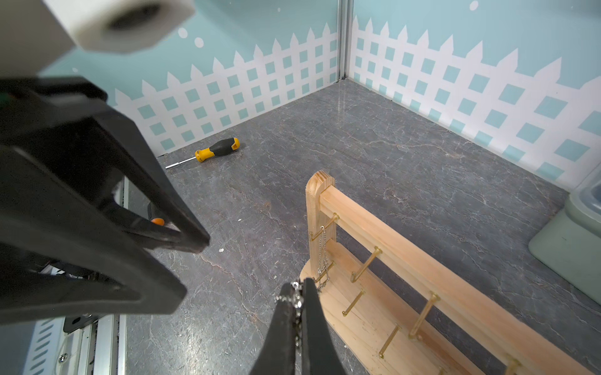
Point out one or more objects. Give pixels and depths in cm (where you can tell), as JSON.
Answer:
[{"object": "thin silver necklace", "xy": [322, 250]}, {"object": "screwdriver", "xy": [214, 151], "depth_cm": 52.1}]

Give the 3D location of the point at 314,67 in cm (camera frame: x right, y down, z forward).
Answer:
(6.7, -37.6, 74.1)

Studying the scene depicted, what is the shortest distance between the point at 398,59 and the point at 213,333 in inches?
28.48

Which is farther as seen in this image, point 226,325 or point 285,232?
point 285,232

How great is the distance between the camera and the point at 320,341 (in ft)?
0.21

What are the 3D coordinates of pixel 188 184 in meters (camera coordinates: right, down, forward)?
(-0.247, 0.006, 0.487)

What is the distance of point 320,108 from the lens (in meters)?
0.64

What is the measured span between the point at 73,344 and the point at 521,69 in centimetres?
84.7

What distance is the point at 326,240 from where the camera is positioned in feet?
0.82

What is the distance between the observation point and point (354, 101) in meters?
0.64

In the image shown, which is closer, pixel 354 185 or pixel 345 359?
pixel 345 359

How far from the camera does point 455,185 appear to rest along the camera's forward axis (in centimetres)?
40.1

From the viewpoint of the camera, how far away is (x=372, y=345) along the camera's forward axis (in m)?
0.26

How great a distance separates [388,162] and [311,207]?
1.080ft

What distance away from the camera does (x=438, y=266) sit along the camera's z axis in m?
0.14

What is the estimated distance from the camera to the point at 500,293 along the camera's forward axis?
0.28 meters

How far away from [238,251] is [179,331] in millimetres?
125
